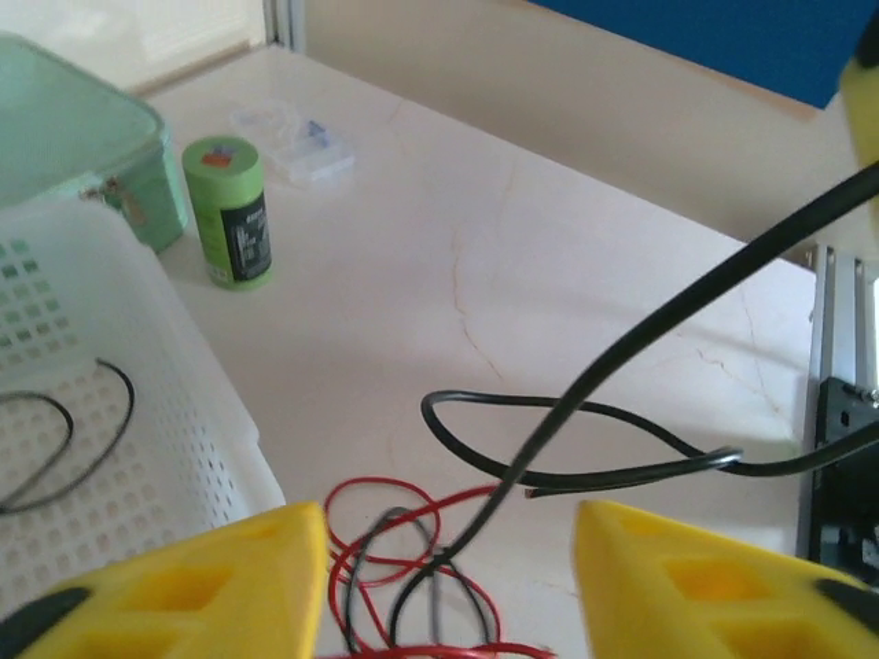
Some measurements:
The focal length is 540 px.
**If this photo were flipped top to bottom, which half would the small green cylinder near <221, 165> appear in, left or right?
a. left b. right**
a

**After a quarter turn to the left, which edge would the white basket near <87, 295> be closer to, the bottom or top?
a. bottom b. top**
a

**If grasping right here misses the small green cylinder near <221, 165>, should the retry be further to the left or right in the camera view?
a. left b. right**
a

**Would panning the wrist camera slightly left bring the white basket near <87, 295> nearer the image centre?
a. yes b. no**
a

